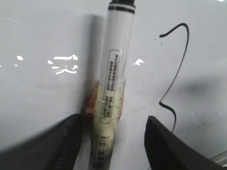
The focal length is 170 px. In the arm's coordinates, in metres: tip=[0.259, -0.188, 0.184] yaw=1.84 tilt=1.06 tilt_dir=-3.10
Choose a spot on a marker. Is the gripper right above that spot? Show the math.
Marker: pixel (113, 70)
Going straight down, the gripper lands at: (113, 127)
Error right in the image ≈ -0.016 m
Error up in the image ≈ 0.017 m
Image right, in the arm's axes = (cos(yaw), sin(yaw)) = (cos(1.84), sin(1.84)) = (-0.266, 0.964)
Image up, in the arm's axes = (-sin(yaw), cos(yaw)) = (-0.964, -0.266)
Move = error right × image right + error up × image up = -0.016 × (-0.266, 0.964) + 0.017 × (-0.964, -0.266) = (-0.012, -0.020) m
New position = tip + move = (0.259, -0.188) + (-0.012, -0.020) = (0.247, -0.208) m
Distance to move = √((-0.012)² + (-0.020)²) = 0.023 m
Lined up (within 0.02 m)? 0.023 ≥ 0.02, so no
